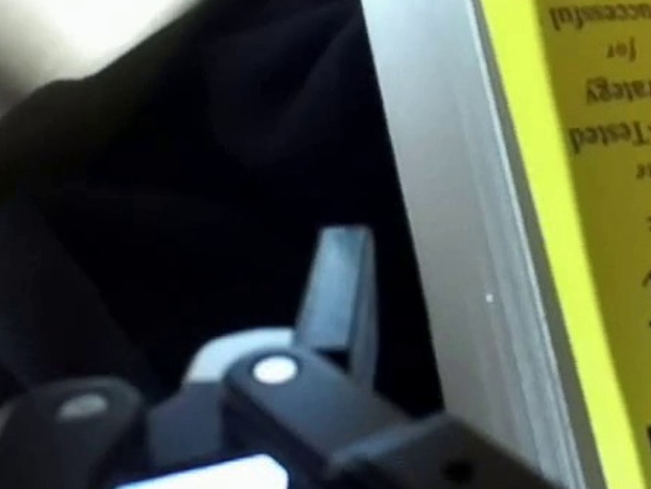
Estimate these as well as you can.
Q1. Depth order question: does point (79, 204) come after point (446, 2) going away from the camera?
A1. Yes

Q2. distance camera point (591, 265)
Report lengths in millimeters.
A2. 187

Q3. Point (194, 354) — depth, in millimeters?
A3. 226

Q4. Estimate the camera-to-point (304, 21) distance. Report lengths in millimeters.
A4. 233

